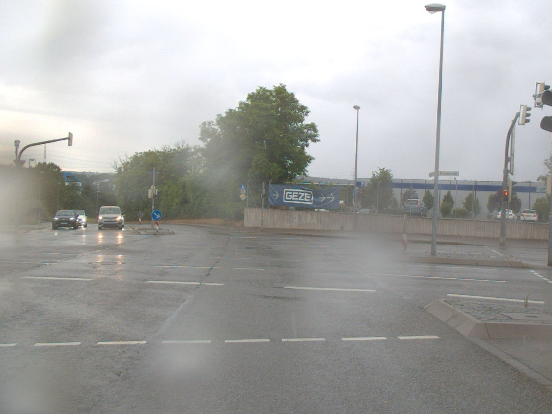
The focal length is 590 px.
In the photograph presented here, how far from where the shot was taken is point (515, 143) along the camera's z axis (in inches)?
1247

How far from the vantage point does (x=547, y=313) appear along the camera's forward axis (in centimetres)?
824

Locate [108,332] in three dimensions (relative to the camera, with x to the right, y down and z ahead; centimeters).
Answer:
(-208, 148, 749)

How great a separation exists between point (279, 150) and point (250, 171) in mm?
2794

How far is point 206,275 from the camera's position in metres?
13.8

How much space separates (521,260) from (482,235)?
54.9ft

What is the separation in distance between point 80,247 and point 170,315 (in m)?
16.9

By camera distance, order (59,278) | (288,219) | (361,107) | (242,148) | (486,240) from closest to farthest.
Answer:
(59,278)
(486,240)
(361,107)
(288,219)
(242,148)

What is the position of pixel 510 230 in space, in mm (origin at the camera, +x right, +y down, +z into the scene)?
(13425, 1265, 33256)

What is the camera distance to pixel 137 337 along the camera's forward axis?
7.03 metres

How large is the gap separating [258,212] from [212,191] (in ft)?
67.0

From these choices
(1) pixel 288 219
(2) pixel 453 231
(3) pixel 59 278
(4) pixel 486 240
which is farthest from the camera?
(1) pixel 288 219

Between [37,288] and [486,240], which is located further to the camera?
[486,240]

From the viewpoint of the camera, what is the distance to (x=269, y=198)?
45.3 meters

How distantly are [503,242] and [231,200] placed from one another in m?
27.6

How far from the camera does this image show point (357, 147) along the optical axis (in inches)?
1537

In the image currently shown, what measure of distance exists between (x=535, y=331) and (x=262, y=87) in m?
43.7

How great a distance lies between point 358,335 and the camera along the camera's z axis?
7.22 metres

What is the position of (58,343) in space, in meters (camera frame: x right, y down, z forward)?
(-2.46, 1.47, 6.86)

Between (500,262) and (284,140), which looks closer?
(500,262)

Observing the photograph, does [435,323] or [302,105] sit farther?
[302,105]

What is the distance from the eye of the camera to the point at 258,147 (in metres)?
49.1

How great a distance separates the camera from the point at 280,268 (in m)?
15.3
